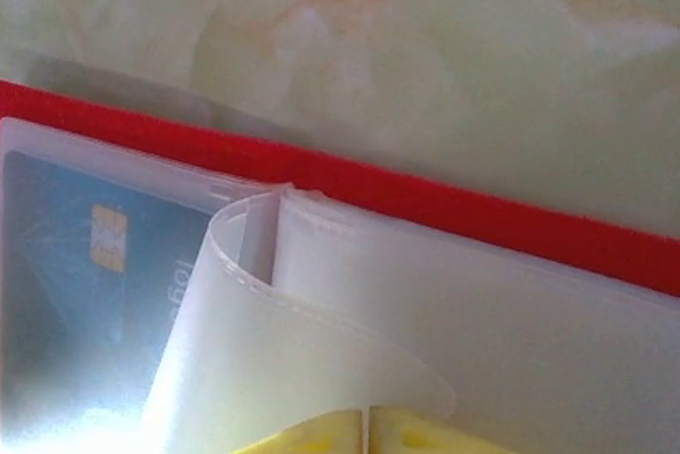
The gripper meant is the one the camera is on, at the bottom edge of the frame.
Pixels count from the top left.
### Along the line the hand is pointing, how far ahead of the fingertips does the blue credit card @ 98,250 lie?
approx. 3.0 cm

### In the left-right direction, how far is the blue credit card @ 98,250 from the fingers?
left 4.8 cm

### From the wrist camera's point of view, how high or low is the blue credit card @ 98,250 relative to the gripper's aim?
up 1.4 cm

